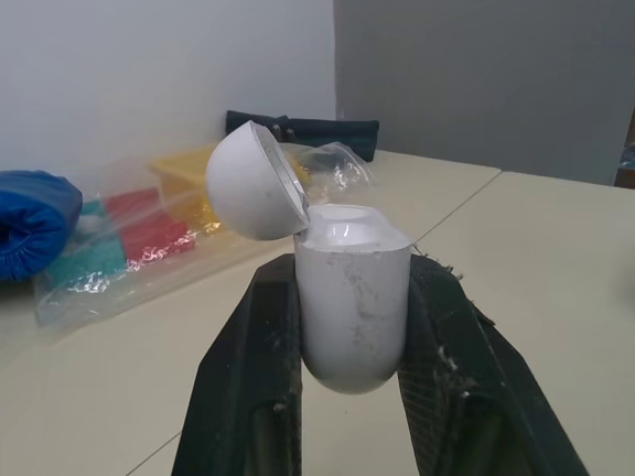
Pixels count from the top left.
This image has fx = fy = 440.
What's the depth to the spot at pixel x=419, y=344 (centimetres)? Leave out the unit.
7.0

How far into the scene is the spot at pixel x=83, y=283, counting from the camera (centimetres)? Leave out the unit.
37.5

Between the spot at pixel x=397, y=249 and the spot at pixel x=126, y=230, which is further from where the shot was taken?
spot at pixel x=126, y=230

